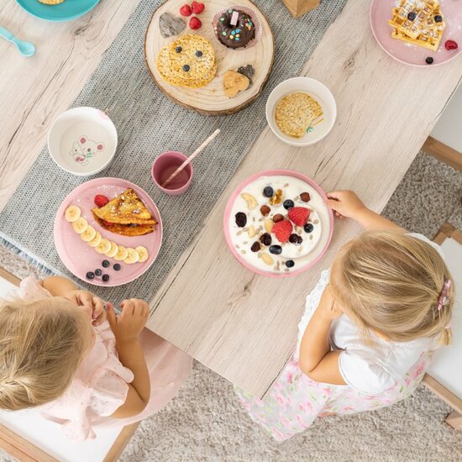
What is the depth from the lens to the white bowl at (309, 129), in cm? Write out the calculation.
Opposite edges: (265, 111), (336, 111)
Physical span parallel to the image plane ≈ 17.1 cm
Span in the image = 336 - 265 = 71 px
Focal length ≈ 510 px
Depth = focal length * physical span / span in the image = 510 * 17.1 / 71 = 122.8 cm
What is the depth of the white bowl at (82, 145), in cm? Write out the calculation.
Opposite edges: (46, 141), (117, 141)
Physical span parallel to the image plane ≈ 16.9 cm
Span in the image = 117 - 46 = 71 px
Depth = focal length * physical span / span in the image = 510 * 16.9 / 71 = 121.4 cm
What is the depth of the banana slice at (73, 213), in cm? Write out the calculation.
Opposite edges: (72, 205), (72, 222)
Physical span parallel to the image plane ≈ 4.0 cm
Span in the image = 222 - 205 = 17 px
Depth = focal length * physical span / span in the image = 510 * 4.0 / 17 = 120.0 cm
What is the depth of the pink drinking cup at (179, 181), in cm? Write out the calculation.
Opposite edges: (172, 151), (172, 195)
Physical span parallel to the image plane ≈ 10.5 cm
Span in the image = 195 - 151 = 44 px
Depth = focal length * physical span / span in the image = 510 * 10.5 / 44 = 121.7 cm
